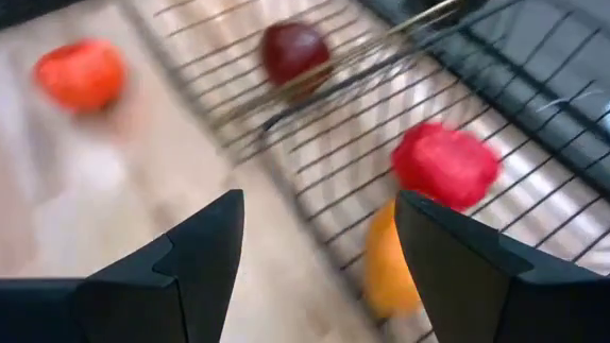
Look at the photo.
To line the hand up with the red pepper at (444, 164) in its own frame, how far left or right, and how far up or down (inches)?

Move 4.1 in right and 2.0 in down.

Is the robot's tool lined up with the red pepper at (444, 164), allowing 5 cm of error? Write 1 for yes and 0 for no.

0

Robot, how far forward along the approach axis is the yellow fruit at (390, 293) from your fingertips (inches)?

Approximately 3.5 in.

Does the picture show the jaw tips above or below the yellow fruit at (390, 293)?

The jaw tips appear above the yellow fruit at (390, 293) in the picture.

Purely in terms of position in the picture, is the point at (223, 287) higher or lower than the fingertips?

In the picture, the point at (223, 287) appears lower than the fingertips.

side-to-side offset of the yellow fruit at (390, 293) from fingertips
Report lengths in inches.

Probably 2.1 in right.

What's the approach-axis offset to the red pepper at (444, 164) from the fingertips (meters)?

I'd say 0.154 m.

